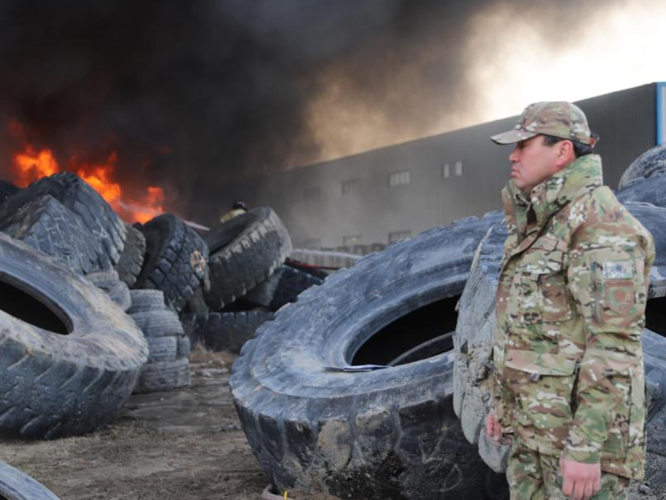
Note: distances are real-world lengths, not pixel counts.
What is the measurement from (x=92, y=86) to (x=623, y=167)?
604 inches

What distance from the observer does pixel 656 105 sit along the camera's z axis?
62.6 feet

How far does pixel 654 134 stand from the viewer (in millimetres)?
19077

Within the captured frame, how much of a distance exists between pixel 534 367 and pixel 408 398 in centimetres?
112

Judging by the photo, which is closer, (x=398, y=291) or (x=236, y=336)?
(x=398, y=291)

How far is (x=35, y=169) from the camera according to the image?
77.0 ft

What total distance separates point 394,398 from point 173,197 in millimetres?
29580

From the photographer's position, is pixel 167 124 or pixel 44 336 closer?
pixel 44 336

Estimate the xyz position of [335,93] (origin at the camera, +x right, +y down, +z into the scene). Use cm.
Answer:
(8, -570, 3084)

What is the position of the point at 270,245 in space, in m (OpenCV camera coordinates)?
(-0.73, -0.05, 9.97)

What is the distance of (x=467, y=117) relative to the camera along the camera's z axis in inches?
1251

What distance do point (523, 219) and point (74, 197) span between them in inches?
249

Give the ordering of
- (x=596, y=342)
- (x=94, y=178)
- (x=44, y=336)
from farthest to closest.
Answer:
(x=94, y=178) → (x=44, y=336) → (x=596, y=342)

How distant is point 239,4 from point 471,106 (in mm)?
9912

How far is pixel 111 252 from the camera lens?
766cm

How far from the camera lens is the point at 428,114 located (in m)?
31.8

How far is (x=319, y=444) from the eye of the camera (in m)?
3.22

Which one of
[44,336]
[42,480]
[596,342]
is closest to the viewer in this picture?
[596,342]

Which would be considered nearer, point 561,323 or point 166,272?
point 561,323

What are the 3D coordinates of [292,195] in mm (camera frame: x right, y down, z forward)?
(-1613, -2162, 33422)

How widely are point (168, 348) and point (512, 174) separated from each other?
558 centimetres

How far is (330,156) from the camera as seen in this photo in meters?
32.4

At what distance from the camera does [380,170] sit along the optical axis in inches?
1160
